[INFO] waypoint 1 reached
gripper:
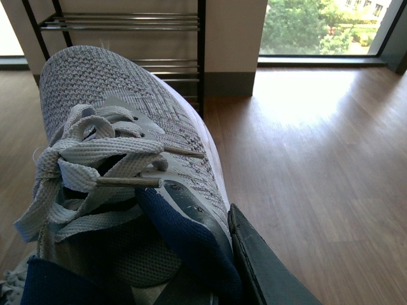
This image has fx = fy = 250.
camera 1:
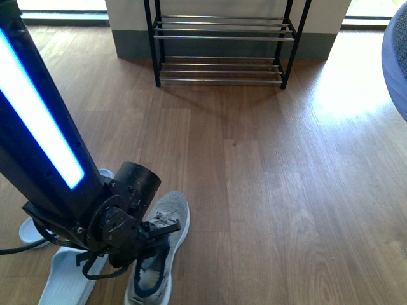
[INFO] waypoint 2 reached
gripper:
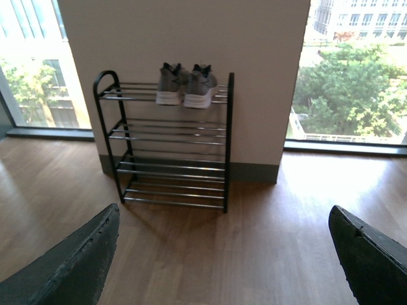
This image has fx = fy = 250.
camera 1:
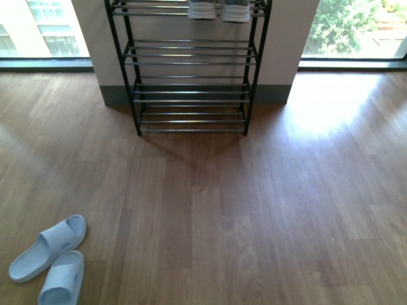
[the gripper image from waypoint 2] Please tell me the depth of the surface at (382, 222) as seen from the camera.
Its depth is about 998 millimeters.

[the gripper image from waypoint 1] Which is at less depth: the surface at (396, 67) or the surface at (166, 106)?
The surface at (166, 106) sits closer.

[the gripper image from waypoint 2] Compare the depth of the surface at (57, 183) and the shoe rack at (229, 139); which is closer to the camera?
Looks like the shoe rack at (229, 139).

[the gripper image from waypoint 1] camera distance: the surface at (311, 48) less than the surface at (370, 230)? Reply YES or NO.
NO.

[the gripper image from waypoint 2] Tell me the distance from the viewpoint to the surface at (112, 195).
Around 1151 millimeters.

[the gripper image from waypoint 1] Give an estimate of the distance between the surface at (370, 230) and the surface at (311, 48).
~1160 millimeters

